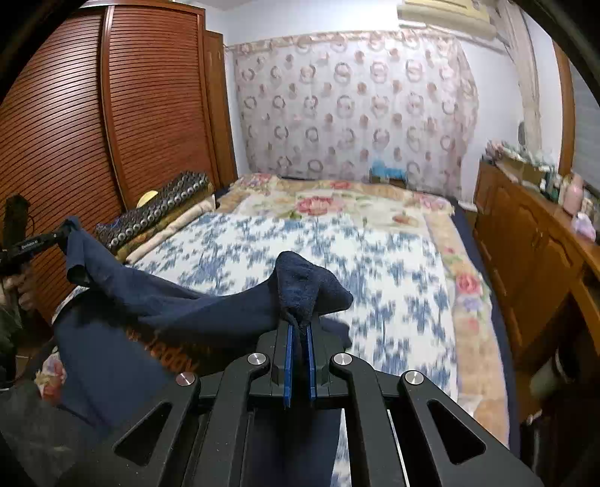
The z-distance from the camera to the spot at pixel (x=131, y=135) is 30.6 in.
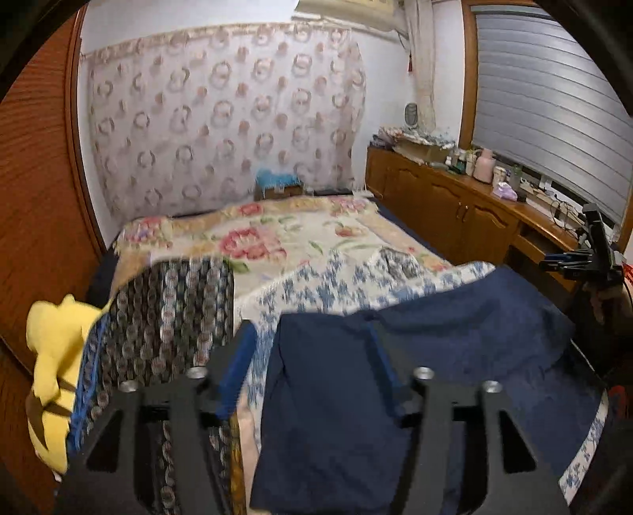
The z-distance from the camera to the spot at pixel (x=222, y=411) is 2.4 in.
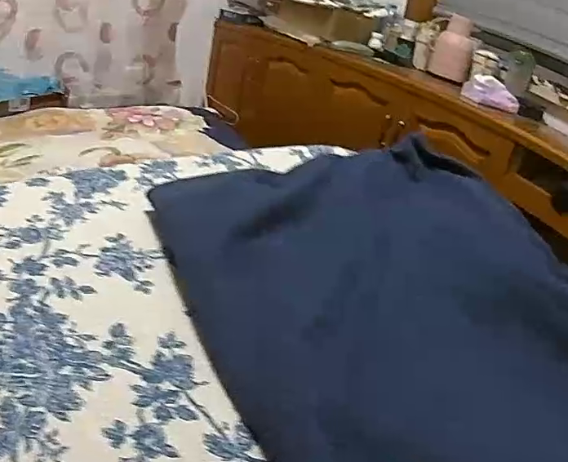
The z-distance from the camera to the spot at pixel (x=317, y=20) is 65.8 in.
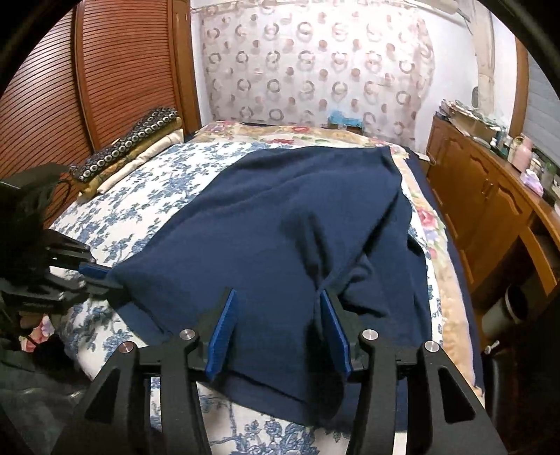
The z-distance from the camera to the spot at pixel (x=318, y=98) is 65.9 in.
